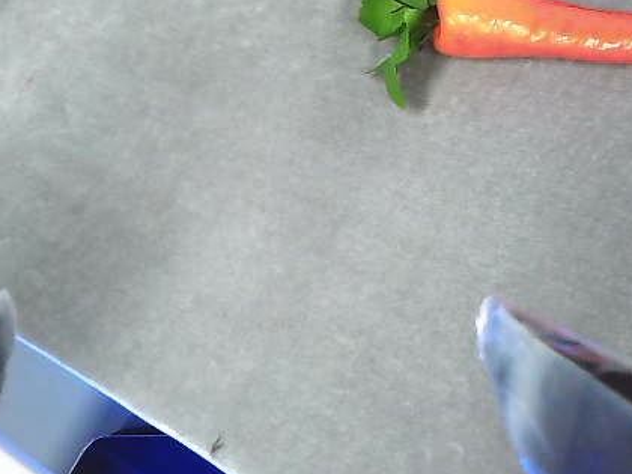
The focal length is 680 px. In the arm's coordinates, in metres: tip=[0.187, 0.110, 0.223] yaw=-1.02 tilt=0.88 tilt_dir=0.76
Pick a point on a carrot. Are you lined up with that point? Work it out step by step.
Carrot: at (574, 27)
Going straight down, the gripper lands at: (356, 448)
Gap right in the image ≈ 0.125 m
Gap up in the image ≈ 0.196 m
Image right, in the arm's axes = (cos(yaw), sin(yaw)) = (cos(-1.02), sin(-1.02)) = (0.523, -0.852)
Image up, in the arm's axes = (-sin(yaw), cos(yaw)) = (0.852, 0.523)
Move = gap right × image right + gap up × image up = 0.125 × (0.523, -0.852) + 0.196 × (0.852, 0.523) = (0.232, -0.004) m
Target = tip + move = (0.187, 0.110) + (0.232, -0.004) = (0.419, 0.106) m
Length of the move = √(0.232² + (-0.004)²) = 0.232 m
Lined up (within 0.02 m)? 0.232 ≥ 0.02, so no
